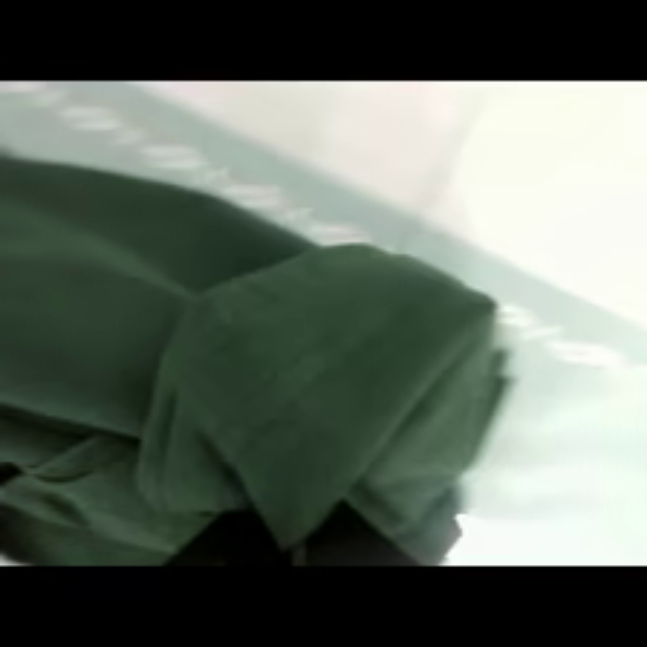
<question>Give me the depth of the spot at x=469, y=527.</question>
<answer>0.297 meters, roughly.</answer>
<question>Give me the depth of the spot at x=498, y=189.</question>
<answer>0.233 meters, roughly.</answer>
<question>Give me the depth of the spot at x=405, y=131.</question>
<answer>0.231 meters, roughly.</answer>
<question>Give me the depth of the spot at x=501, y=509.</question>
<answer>0.289 meters, roughly.</answer>
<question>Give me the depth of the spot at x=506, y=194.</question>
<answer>0.233 meters, roughly.</answer>
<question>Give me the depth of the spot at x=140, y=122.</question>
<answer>0.251 meters, roughly.</answer>
